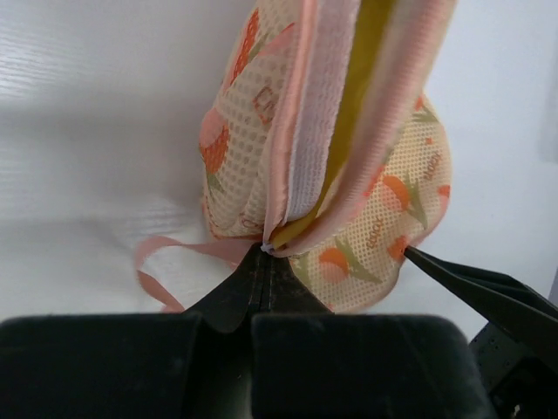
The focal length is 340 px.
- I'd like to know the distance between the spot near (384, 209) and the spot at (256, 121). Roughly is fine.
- ~5 inches
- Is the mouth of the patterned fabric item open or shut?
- Open
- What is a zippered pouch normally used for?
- It is used for storing and carrying small items.
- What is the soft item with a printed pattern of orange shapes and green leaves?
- A fabric pouch
